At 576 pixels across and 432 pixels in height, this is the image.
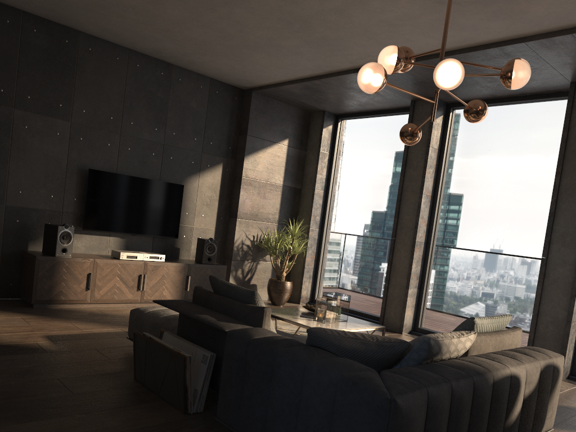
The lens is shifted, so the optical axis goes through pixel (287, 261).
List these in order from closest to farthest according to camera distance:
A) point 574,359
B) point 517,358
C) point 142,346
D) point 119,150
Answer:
point 517,358 → point 142,346 → point 574,359 → point 119,150

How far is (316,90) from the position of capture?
259 inches

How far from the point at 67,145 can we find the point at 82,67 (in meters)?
0.90

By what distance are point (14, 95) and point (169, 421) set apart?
4.21 meters

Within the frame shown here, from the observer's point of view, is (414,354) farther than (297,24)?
No

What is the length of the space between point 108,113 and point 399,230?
390 centimetres

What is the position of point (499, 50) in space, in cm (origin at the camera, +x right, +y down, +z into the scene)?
(192, -191, 450)

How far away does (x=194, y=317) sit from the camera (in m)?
2.98

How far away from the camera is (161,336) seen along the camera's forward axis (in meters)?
3.48

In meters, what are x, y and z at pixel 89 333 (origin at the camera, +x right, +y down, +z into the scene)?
(-1.78, 0.65, 4.46)

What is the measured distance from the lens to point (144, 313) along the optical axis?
4.06m

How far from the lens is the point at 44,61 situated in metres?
5.37

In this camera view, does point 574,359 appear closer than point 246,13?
No

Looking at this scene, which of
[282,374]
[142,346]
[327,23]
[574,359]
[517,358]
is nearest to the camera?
[282,374]

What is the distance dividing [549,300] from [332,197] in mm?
3603

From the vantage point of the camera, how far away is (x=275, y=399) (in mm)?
2375

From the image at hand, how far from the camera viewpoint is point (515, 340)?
331 cm

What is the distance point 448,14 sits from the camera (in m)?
3.49

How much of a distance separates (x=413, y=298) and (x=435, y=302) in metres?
0.27

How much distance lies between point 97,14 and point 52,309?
120 inches

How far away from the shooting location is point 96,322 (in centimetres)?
493

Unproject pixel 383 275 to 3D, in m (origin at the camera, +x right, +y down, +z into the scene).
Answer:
(1.34, 0.19, 7.01)

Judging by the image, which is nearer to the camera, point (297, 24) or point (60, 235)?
point (297, 24)
